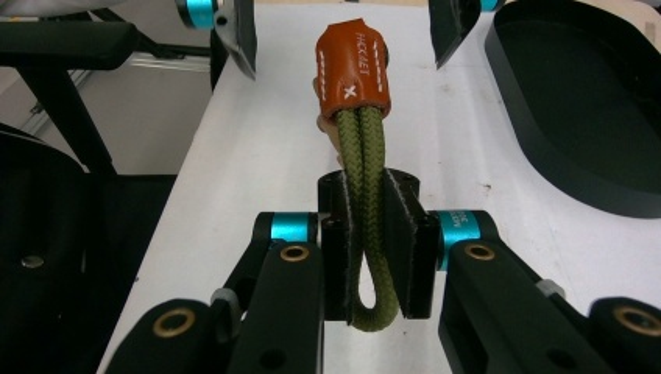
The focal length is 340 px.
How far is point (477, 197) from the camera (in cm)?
27.2
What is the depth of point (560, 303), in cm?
6.1
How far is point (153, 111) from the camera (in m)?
1.334
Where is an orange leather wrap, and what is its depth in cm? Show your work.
Position in the image: (351, 80)
Edge pixels: (318, 69), (385, 67)
Span in the image = √((385 − 318)² + (69 − 67)²) = 67 px
True span ≈ 1.9 cm
Depth = focal length × true span / span in the image = 340 × 1.9 / 67 = 9.6 cm
